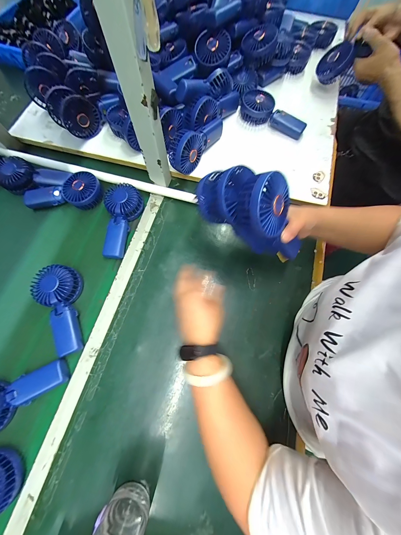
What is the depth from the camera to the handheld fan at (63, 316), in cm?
41.0
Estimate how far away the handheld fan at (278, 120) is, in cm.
55.6
